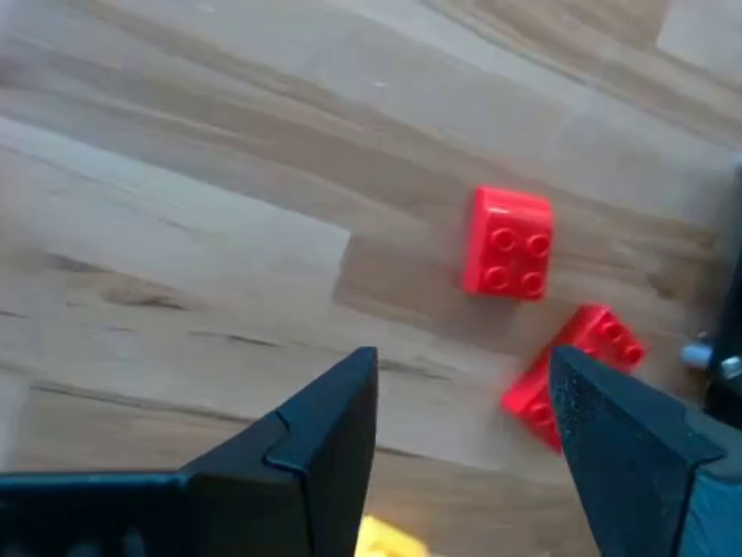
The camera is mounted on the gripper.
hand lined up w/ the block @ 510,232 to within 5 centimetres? Yep
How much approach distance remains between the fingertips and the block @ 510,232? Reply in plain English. Projected onto the approach axis, the distance from the fingertips to the block @ 510,232 comes to 4.3 inches.
